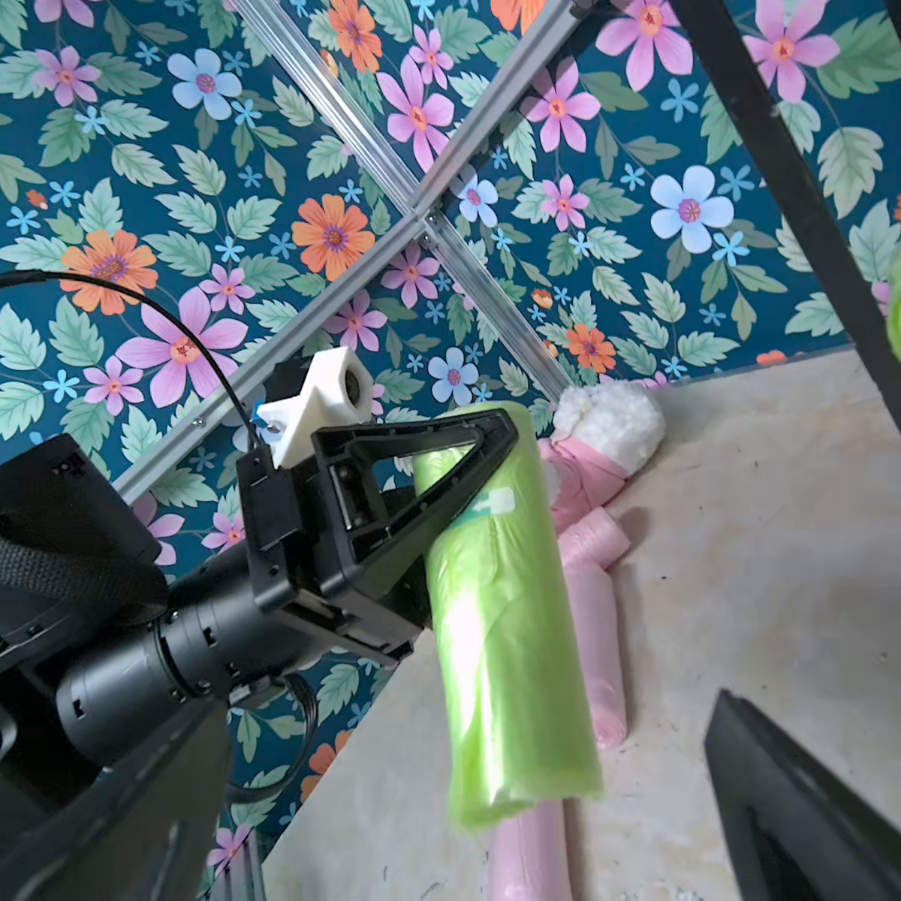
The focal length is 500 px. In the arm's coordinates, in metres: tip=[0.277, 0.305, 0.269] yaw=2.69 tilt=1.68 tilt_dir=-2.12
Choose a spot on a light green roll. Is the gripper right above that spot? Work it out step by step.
Light green roll: at (518, 715)
Going straight down, the gripper lands: below the image
Error right in the image ≈ -0.009 m
Error up in the image ≈ 0.035 m
Image right, in the arm's axes = (cos(yaw), sin(yaw)) = (cos(2.69), sin(2.69)) = (-0.900, 0.436)
Image up, in the arm's axes = (-sin(yaw), cos(yaw)) = (-0.436, -0.900)
Move = error right × image right + error up × image up = -0.009 × (-0.900, 0.436) + 0.035 × (-0.436, -0.900) = (-0.007, -0.035) m
New position = tip + move = (0.277, 0.305) + (-0.007, -0.035) = (0.270, 0.270) m
Distance to move = √((-0.007)² + (-0.035)²) = 0.036 m
Lined up (within 0.02 m)? 0.036 ≥ 0.02, so no
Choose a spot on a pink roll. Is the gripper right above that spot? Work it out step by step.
Pink roll: at (528, 839)
Going straight down, the gripper lands: below the image
Error right in the image ≈ -0.124 m
Error up in the image ≈ 0.151 m
Image right, in the arm's axes = (cos(yaw), sin(yaw)) = (cos(2.69), sin(2.69)) = (-0.900, 0.436)
Image up, in the arm's axes = (-sin(yaw), cos(yaw)) = (-0.436, -0.900)
Move = error right × image right + error up × image up = -0.124 × (-0.900, 0.436) + 0.151 × (-0.436, -0.900) = (0.046, -0.190) m
New position = tip + move = (0.277, 0.305) + (0.046, -0.190) = (0.323, 0.115) m
Distance to move = √(0.046² + (-0.190)²) = 0.195 m
Lined up (within 0.02 m)? 0.195 ≥ 0.02, so no
